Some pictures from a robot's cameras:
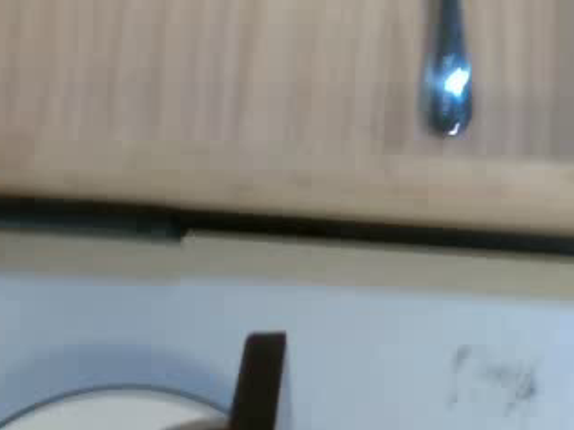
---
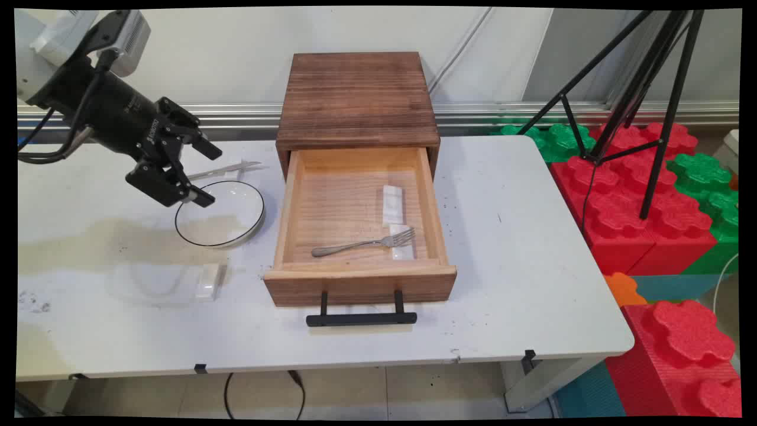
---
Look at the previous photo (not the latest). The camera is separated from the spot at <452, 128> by 43.6 centimeters.
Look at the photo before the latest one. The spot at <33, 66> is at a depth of 46.7 centimeters.
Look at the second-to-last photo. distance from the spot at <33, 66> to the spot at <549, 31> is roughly 21.5 centimeters
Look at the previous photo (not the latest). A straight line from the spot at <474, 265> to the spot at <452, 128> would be 5.8 centimeters long.
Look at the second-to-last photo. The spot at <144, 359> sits 46.0 centimeters from the camera.
